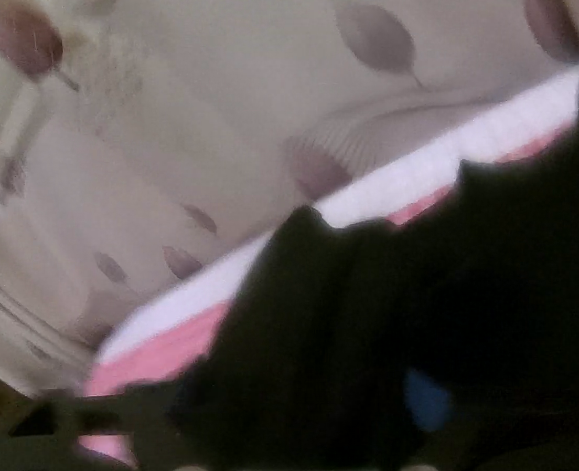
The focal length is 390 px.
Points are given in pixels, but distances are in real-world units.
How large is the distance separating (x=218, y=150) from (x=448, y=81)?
0.774 ft

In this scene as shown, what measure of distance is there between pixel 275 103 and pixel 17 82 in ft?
1.112

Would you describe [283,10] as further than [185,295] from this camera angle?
No

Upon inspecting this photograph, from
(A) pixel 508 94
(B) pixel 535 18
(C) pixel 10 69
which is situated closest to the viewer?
(B) pixel 535 18

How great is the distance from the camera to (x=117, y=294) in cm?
63.5

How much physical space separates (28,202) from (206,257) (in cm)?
31.1

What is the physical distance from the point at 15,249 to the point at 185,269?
0.323 metres

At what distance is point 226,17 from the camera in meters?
0.312

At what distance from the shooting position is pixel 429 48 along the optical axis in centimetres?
29.9

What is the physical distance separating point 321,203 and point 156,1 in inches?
10.69

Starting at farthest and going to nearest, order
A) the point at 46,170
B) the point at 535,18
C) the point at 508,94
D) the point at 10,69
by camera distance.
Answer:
1. the point at 46,170
2. the point at 10,69
3. the point at 508,94
4. the point at 535,18

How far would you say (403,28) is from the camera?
11.56 inches

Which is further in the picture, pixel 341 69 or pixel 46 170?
pixel 46 170

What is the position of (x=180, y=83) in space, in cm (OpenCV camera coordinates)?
(-10.9, -15.2, 35.9)

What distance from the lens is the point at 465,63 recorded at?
0.981 ft

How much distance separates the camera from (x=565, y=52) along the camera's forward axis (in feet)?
0.849

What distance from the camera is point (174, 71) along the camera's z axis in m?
0.353

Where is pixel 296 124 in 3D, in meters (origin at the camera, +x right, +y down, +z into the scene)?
(0.006, -0.110, 0.377)

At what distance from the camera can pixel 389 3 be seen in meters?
0.281

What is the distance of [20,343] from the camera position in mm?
867

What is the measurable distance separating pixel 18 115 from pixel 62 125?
3.29 inches

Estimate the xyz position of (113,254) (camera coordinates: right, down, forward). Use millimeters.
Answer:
(-274, 26, 565)

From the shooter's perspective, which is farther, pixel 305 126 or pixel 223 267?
pixel 223 267
